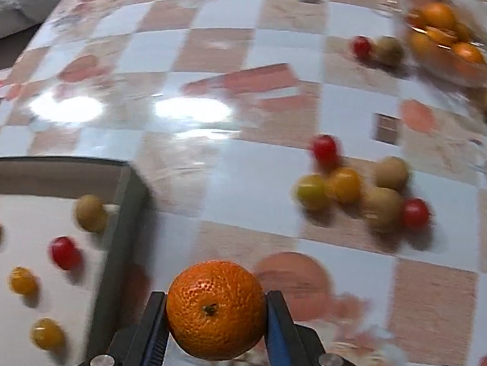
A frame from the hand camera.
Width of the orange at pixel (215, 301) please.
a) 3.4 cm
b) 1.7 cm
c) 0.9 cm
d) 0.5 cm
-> a) 3.4 cm
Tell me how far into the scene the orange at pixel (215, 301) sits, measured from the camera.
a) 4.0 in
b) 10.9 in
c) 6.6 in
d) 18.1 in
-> a) 4.0 in
